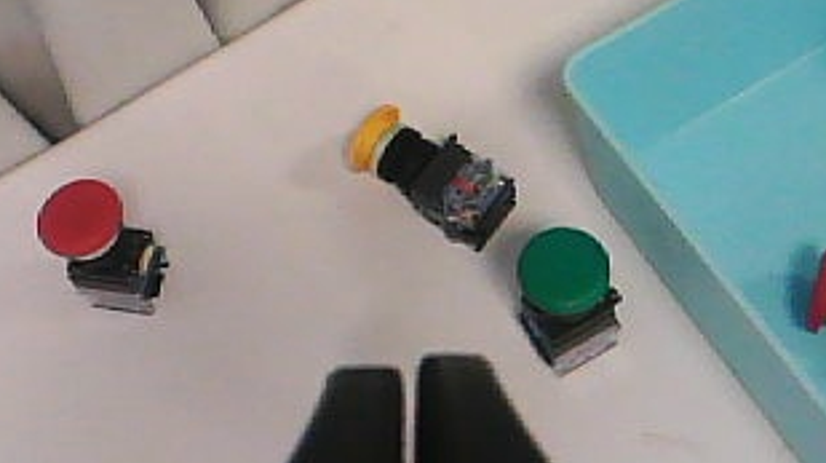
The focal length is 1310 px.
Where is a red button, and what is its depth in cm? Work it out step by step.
Location: (78, 223)
Edges: (38, 219), (121, 219)
Span in pixels = 121 - 38 = 83 px
Actual span: about 3.7 cm
Depth = focal length * actual span / span in pixels = 1310 * 3.7 / 83 = 58.4 cm
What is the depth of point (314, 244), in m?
0.638
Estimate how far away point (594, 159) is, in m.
0.579
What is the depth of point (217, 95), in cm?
69.2
